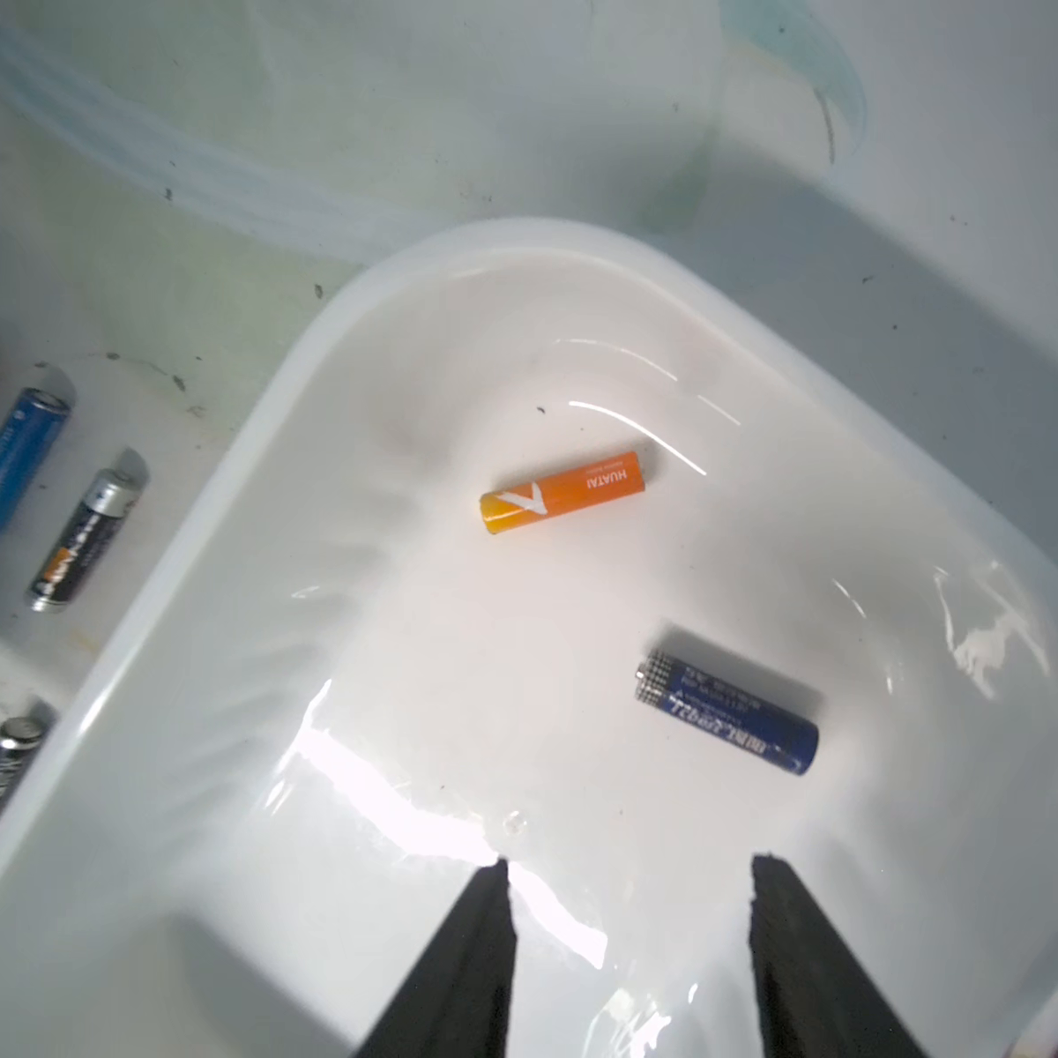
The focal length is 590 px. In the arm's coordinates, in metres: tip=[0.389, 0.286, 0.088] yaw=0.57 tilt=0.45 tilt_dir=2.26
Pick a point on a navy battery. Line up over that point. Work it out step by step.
Navy battery: pixel (728, 713)
Going straight down, the gripper lands at: (628, 733)
Gap right in the picture ≈ 0.026 m
Gap up in the picture ≈ 0.008 m
Picture right, in the arm's axes = (cos(yaw), sin(yaw)) = (cos(0.57), sin(0.57)) = (0.842, 0.540)
Picture up, in the arm's axes = (-sin(yaw), cos(yaw)) = (-0.540, 0.842)
Move = gap right × picture right + gap up × picture up = 0.026 × (0.842, 0.540) + 0.008 × (-0.540, 0.842) = (0.018, 0.021) m
Goal = tip + move = (0.389, 0.286) + (0.018, 0.021) = (0.407, 0.307) m
Distance to move = √(0.018² + 0.021²) = 0.028 m
Lined up already (within 0.02 m)? 0.028 ≥ 0.02, so no
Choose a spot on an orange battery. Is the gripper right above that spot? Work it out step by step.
Orange battery: pixel (562, 494)
Going straight down, the gripper lands at: (628, 733)
Gap right in the picture ≈ -0.018 m
Gap up in the picture ≈ 0.061 m
Picture right, in the arm's axes = (cos(yaw), sin(yaw)) = (cos(0.57), sin(0.57)) = (0.842, 0.540)
Picture up, in the arm's axes = (-sin(yaw), cos(yaw)) = (-0.540, 0.842)
Move = gap right × picture right + gap up × picture up = -0.018 × (0.842, 0.540) + 0.061 × (-0.540, 0.842) = (-0.048, 0.042) m
Goal = tip + move = (0.389, 0.286) + (-0.048, 0.042) = (0.341, 0.328) m
Distance to move = √((-0.048)² + 0.042²) = 0.064 m
Lined up (within 0.02 m)? 0.064 ≥ 0.02, so no
